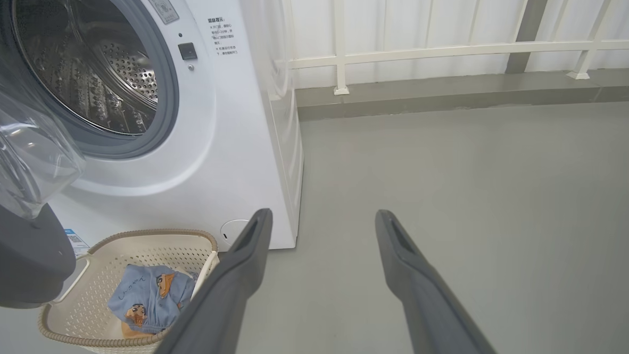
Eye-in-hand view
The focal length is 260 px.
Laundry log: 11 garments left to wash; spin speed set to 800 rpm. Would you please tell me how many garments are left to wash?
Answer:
There are 11 garments left to wash.
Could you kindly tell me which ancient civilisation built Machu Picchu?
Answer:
The Inca
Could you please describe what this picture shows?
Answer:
A gripper's two grey fingers reach over a grey floor beside an open white front-loading washing machine, with a light-coloured basket holding a blue cloth and a white railing in the background.
Work out how far the surface at (333, 345) is from the camera's viewpoint. (Unit: m) Answer in JSON.
Answer:
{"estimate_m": 0.464}
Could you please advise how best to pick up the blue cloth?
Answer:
Pinch a raised fold and lift gently.
